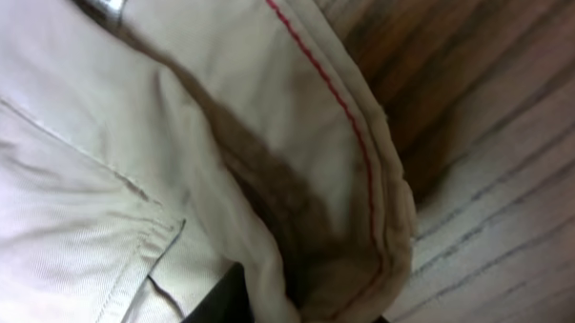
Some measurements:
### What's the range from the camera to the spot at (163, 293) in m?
approx. 0.109 meters

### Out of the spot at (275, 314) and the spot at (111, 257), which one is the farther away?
the spot at (111, 257)

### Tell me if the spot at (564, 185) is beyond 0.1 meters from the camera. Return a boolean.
false

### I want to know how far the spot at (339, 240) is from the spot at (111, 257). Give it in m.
approx. 0.080 meters

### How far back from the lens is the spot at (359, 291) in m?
approx. 0.079 meters

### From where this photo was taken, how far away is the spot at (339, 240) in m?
approx. 0.087 meters

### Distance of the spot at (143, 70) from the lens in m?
approx. 0.079 meters

